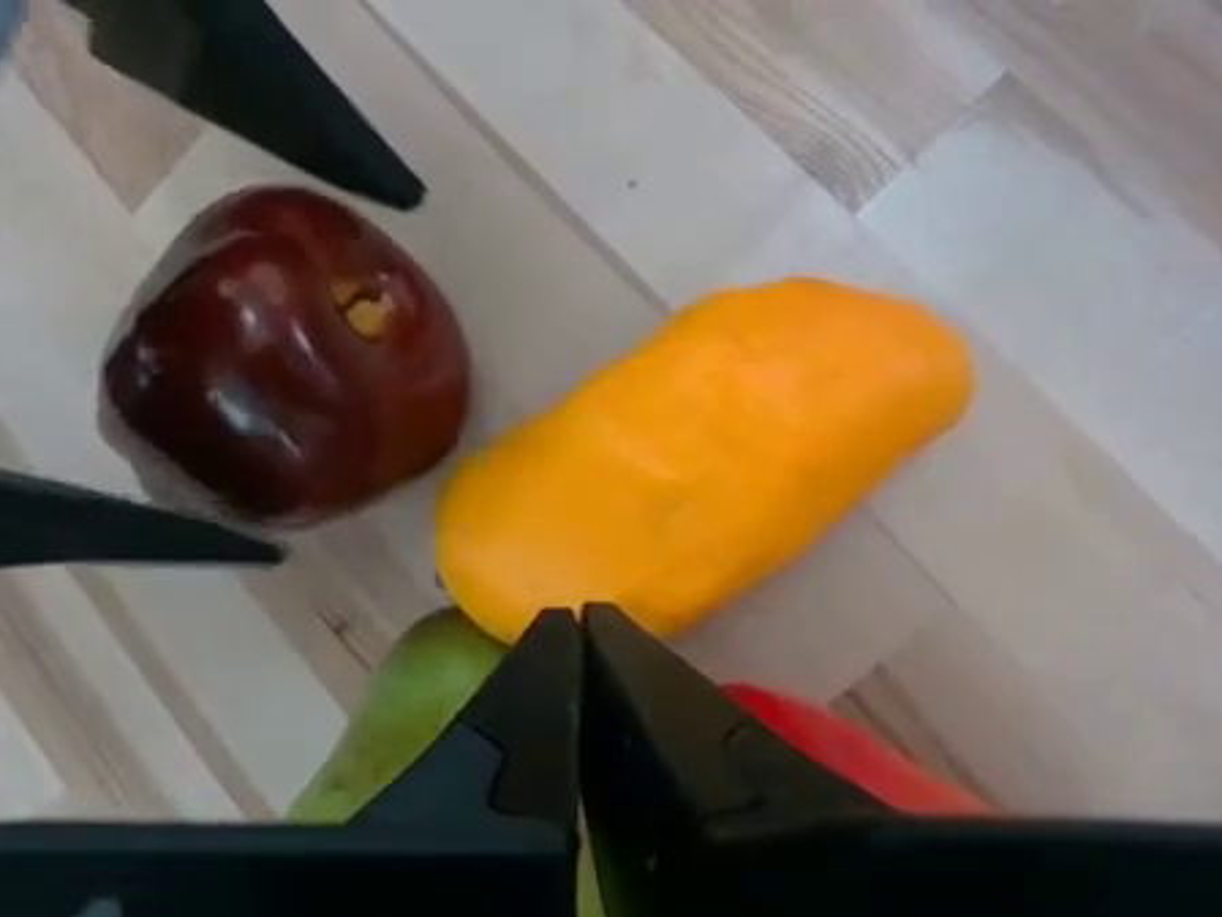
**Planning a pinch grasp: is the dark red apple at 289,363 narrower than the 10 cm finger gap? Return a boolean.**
True

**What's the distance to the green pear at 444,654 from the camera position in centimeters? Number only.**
19.3

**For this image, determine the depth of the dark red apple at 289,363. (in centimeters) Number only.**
17.2

